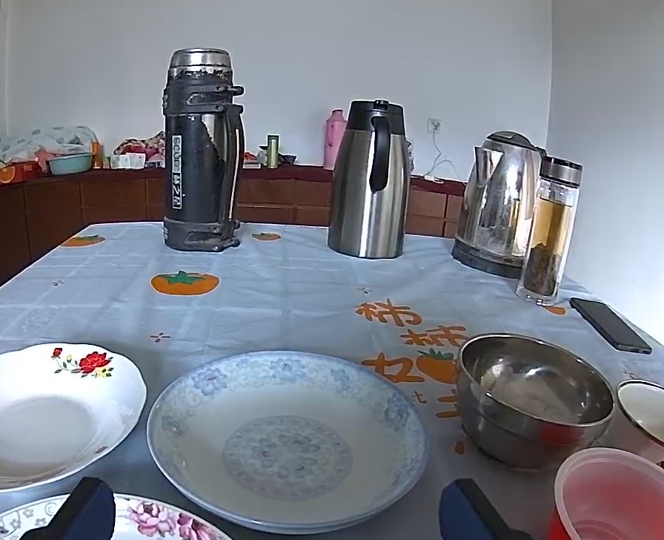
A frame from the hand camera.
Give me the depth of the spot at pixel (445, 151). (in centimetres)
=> Around 278.2 cm.
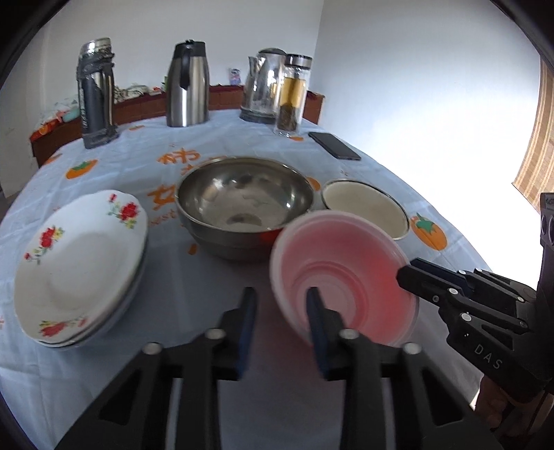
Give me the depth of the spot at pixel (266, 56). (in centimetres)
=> Around 44.4 cm.
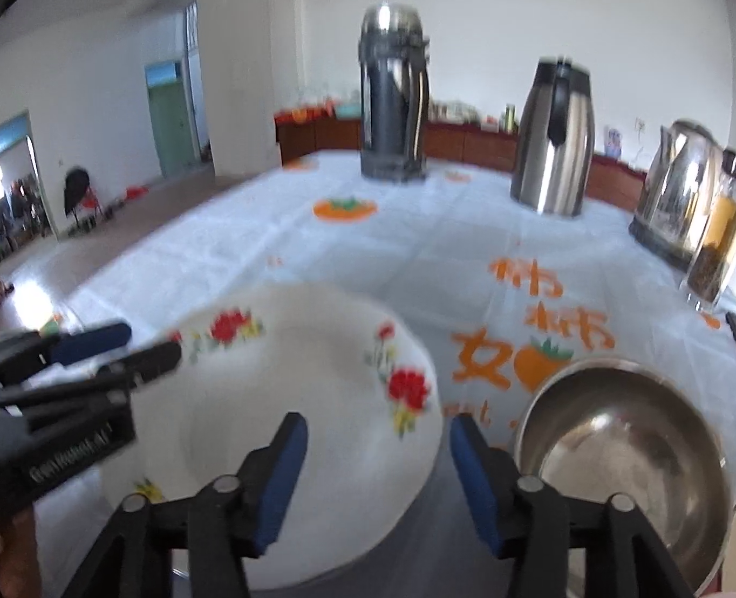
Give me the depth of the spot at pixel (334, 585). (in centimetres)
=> Around 10.4 cm.
